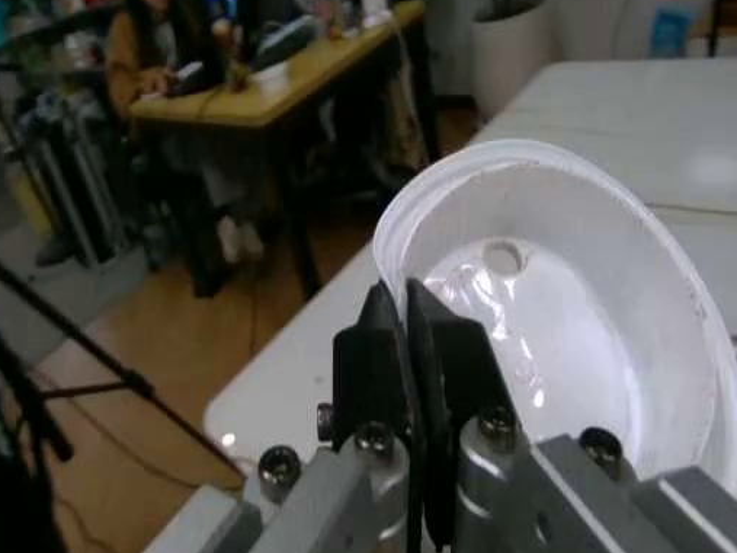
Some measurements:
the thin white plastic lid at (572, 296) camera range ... 0.17 meters
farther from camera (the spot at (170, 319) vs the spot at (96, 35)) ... the spot at (96, 35)
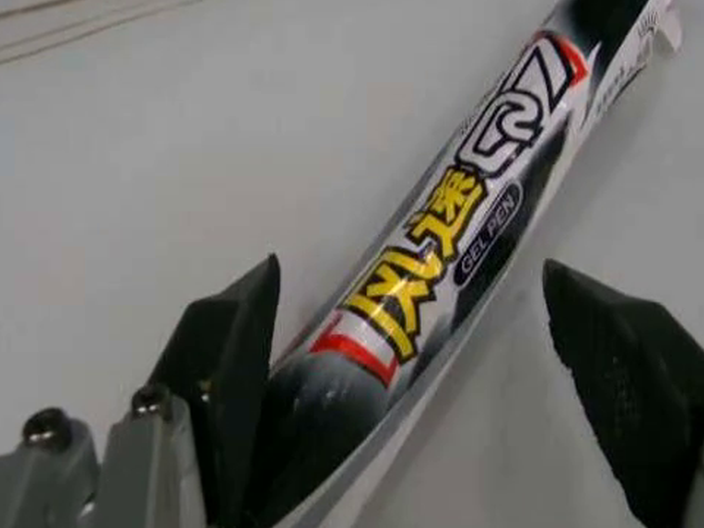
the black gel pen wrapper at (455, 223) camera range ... 0.11 meters
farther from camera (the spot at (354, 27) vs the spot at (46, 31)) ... the spot at (46, 31)
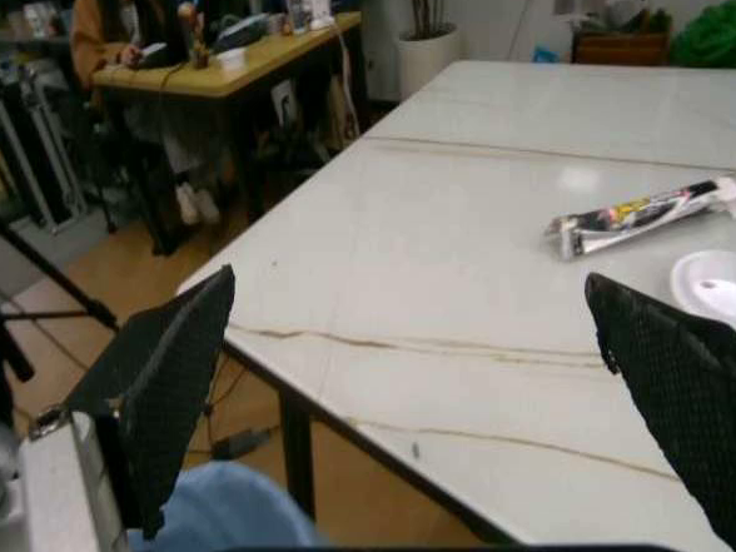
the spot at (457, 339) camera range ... 0.39 meters
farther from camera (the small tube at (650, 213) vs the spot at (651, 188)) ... the spot at (651, 188)
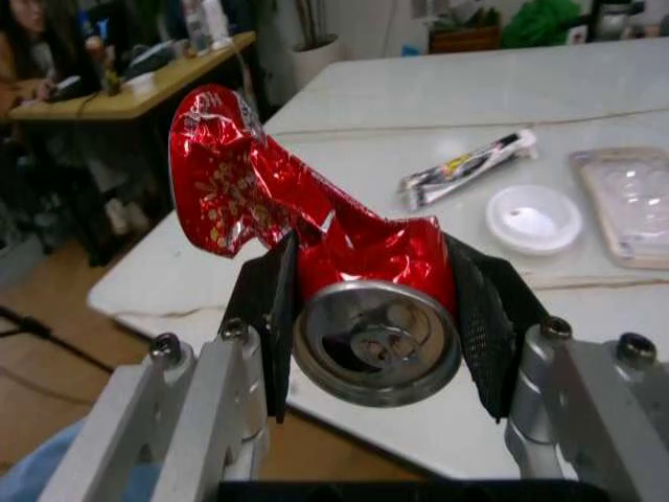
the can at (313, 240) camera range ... 0.13 meters
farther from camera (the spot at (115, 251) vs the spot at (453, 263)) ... the spot at (115, 251)
